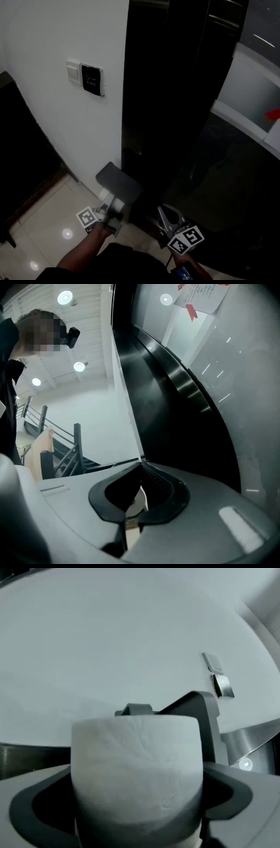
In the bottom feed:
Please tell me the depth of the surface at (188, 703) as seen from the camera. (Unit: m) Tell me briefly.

The surface at (188, 703) appears at a camera distance of 0.128 meters.

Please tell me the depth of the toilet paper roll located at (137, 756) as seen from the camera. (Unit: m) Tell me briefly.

The toilet paper roll located at (137, 756) appears at a camera distance of 0.061 meters.

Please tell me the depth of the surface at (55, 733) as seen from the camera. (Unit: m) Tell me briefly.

The surface at (55, 733) appears at a camera distance of 0.174 meters.

